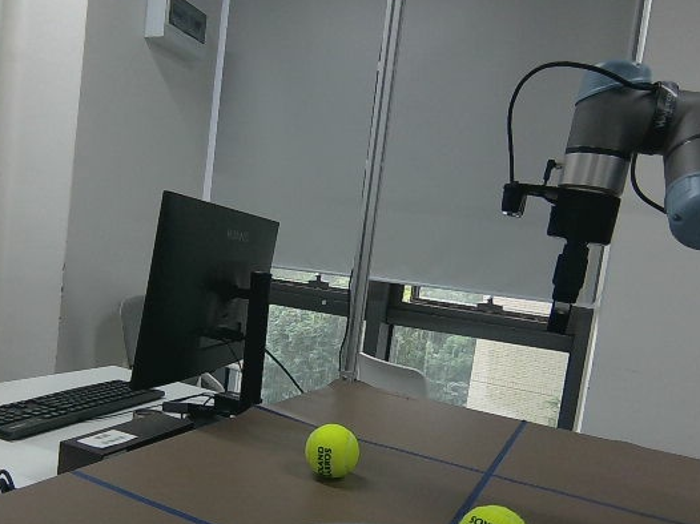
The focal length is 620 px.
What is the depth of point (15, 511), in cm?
58.7
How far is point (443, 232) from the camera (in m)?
2.490
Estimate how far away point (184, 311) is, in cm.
105.1
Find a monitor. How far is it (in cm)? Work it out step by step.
Position in the image: (205, 309)
Edges: (198, 375), (226, 208)
Apparent size = sqrt((226 - 198)^2 + (375 - 208)^2) = 169 px
True size ≈ 31.2 cm
Depth = focal length * true size / apparent size = 620 * 31.2 / 169 = 114.5 cm
